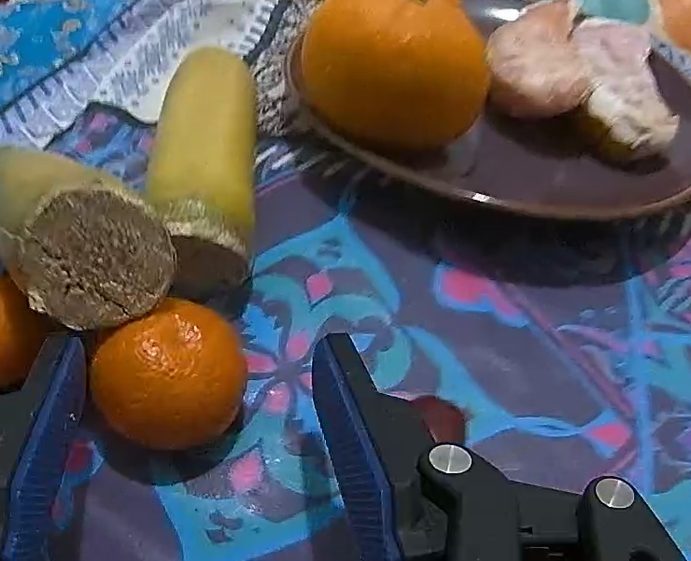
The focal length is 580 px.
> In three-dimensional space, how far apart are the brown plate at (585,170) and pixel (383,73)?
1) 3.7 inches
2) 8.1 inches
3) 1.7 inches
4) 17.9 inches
1)
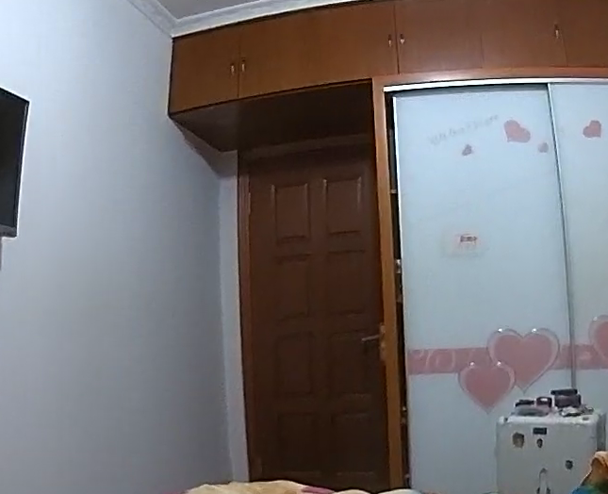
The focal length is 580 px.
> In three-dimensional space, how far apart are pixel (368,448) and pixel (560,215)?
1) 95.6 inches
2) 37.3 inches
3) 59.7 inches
3)
